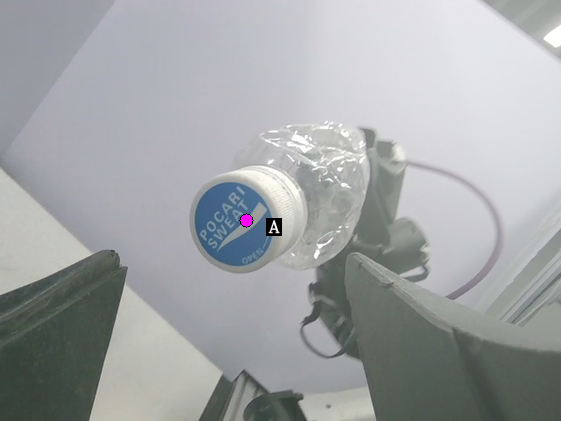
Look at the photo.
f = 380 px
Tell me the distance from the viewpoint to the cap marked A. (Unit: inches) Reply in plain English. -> Maybe 4.1 in.
